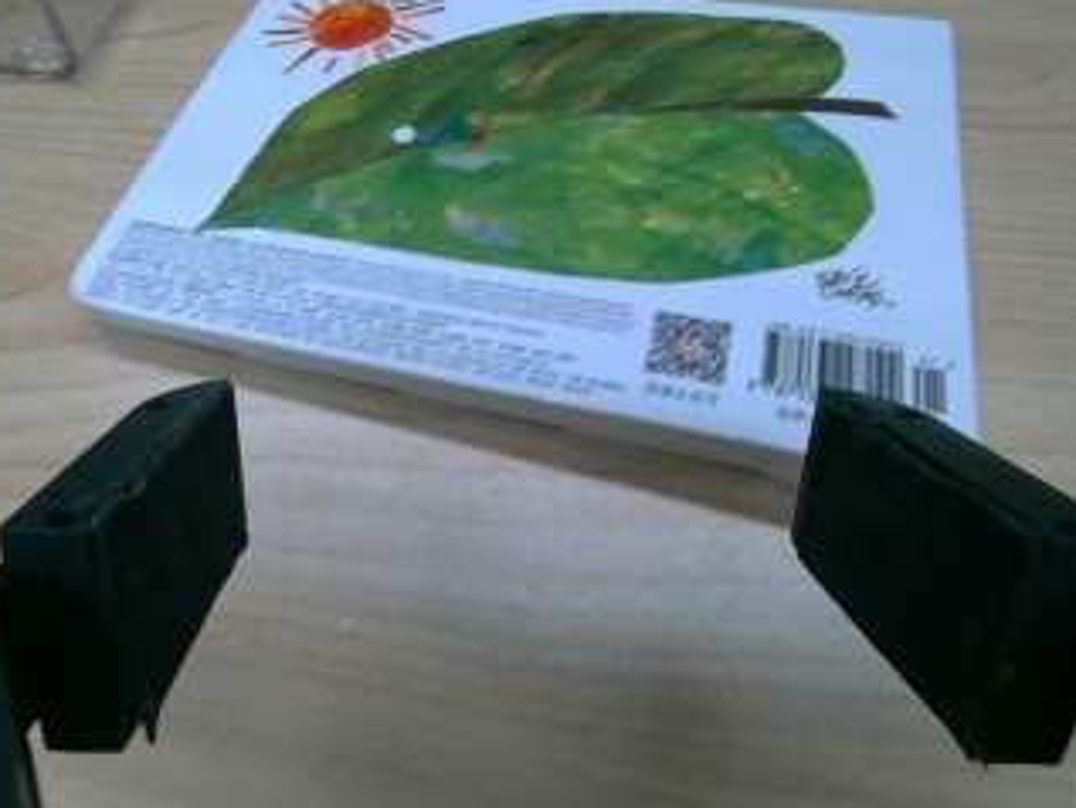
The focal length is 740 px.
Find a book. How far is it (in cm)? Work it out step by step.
Position in the image: (575, 212)
Edges: (131, 189), (967, 257)
Apparent span = sqrt((967 - 131)**2 + (257 - 189)**2) = 839 px
Physical span ~ 17.9 cm
Distance from the camera = focal length * physical span / apparent span = 740 * 17.9 / 839 = 15.8 cm
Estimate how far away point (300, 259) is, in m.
0.157
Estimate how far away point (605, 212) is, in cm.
15.5
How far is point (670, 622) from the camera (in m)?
0.127
